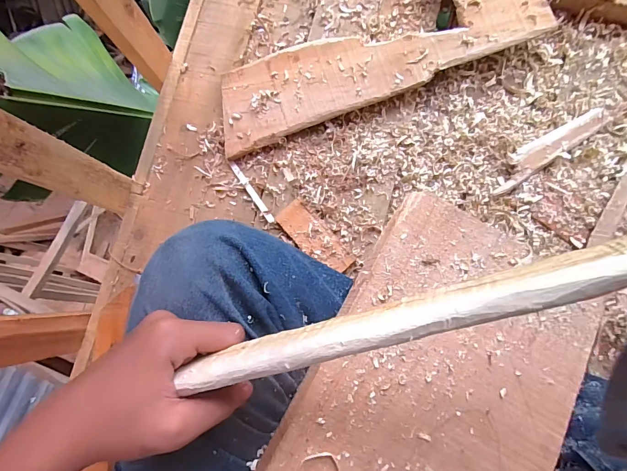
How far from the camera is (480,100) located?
1.675ft

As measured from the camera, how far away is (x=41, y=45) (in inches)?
34.01

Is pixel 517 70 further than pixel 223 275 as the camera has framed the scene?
Yes

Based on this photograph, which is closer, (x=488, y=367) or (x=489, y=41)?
(x=488, y=367)

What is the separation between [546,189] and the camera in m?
0.475

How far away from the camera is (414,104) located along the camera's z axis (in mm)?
515

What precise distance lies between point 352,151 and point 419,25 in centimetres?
21.2

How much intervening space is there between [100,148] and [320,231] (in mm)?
697

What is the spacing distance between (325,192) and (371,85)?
157 mm

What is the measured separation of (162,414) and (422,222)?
0.229 meters

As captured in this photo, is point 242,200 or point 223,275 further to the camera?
point 242,200

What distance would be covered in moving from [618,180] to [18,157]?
26.99 inches

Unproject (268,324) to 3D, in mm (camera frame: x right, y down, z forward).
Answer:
(-32, 64, 260)

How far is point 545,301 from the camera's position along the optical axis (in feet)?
0.453

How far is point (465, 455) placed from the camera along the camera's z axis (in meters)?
0.270

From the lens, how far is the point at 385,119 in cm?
51.5

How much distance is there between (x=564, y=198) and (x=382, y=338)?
43.5 centimetres

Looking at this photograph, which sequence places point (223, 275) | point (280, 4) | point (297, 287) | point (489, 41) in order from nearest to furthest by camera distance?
point (223, 275)
point (297, 287)
point (489, 41)
point (280, 4)

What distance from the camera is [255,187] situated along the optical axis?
0.517m

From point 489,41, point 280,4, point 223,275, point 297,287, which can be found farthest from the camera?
point 280,4

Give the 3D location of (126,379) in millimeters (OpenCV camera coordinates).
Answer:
(-107, 82, 206)

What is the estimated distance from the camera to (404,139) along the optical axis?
50.1 centimetres

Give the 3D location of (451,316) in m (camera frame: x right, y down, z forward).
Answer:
(0.058, 0.034, 0.153)
